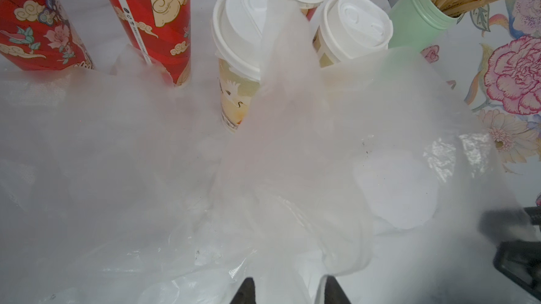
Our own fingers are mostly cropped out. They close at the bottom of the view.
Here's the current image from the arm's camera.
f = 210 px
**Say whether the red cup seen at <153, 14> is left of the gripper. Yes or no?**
Yes

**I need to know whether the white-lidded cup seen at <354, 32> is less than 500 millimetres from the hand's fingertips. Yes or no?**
Yes

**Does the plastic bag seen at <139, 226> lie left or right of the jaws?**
Left

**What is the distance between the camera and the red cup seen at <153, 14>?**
197 millimetres

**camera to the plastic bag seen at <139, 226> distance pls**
261 millimetres

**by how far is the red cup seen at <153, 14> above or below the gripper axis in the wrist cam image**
125 millimetres up

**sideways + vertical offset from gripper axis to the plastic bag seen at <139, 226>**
192 millimetres left, then 87 millimetres down

